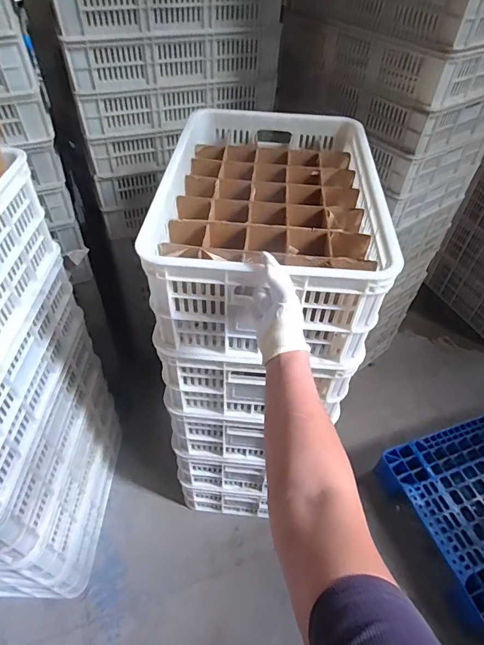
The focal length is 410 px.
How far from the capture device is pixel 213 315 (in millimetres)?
727

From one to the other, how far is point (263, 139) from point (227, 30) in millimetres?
317

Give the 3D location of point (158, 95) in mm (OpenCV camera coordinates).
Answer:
(-236, -645, 1153)

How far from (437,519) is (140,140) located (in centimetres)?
156.1

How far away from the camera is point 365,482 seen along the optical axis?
1.640 meters

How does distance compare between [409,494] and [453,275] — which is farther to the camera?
[453,275]

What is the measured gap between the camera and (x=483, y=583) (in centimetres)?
125.3

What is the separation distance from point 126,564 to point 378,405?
46.44 inches

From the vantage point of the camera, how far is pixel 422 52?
0.964 metres

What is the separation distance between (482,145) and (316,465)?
131.7cm

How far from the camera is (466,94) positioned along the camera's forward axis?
1.042 m

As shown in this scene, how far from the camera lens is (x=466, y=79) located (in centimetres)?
100.2

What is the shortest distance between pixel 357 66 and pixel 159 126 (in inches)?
22.96

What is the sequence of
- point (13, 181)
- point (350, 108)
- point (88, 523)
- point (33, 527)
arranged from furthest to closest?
1. point (88, 523)
2. point (350, 108)
3. point (33, 527)
4. point (13, 181)

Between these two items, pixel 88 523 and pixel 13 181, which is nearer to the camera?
pixel 13 181

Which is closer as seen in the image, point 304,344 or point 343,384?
point 304,344

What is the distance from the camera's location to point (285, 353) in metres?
0.523

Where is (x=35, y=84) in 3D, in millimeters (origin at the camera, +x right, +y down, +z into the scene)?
(-504, -582, 994)

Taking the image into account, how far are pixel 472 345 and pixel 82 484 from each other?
188.1cm

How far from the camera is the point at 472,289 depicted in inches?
83.05

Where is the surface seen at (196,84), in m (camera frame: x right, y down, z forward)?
(-0.130, -0.684, 1.169)

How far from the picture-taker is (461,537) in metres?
1.339

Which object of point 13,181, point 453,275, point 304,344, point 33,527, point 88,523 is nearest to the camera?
point 304,344
